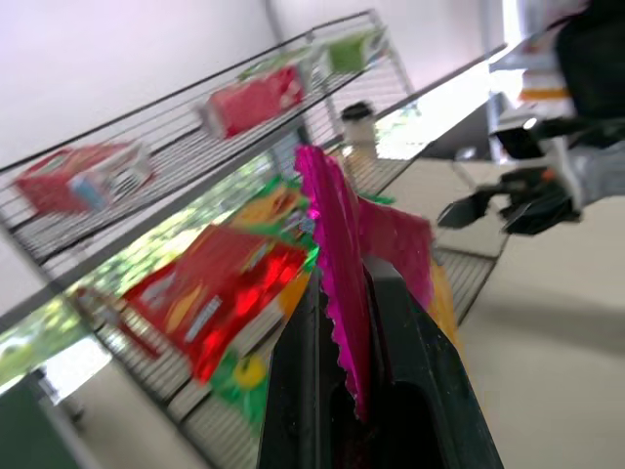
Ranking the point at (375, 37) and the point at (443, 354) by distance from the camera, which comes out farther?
The point at (375, 37)

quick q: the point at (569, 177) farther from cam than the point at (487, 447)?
Yes

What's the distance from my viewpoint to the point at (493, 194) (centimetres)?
Roughly 37.7 cm

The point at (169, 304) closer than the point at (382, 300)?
No

